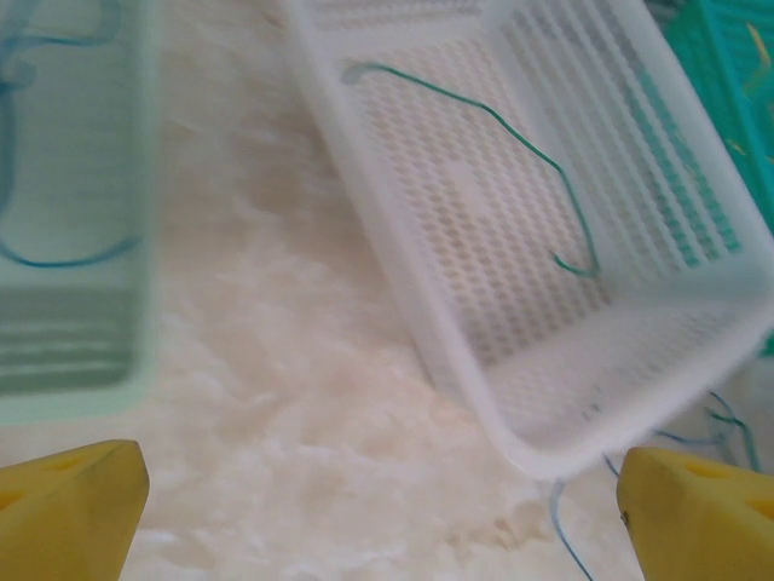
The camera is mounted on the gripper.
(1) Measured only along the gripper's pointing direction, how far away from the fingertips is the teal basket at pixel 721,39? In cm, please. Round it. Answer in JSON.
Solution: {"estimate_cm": 35}
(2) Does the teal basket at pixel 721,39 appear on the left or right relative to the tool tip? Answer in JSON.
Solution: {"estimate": "right"}
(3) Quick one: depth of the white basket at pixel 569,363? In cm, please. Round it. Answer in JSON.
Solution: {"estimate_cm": 32}
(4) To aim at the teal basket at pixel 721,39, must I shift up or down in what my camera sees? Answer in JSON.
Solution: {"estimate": "up"}
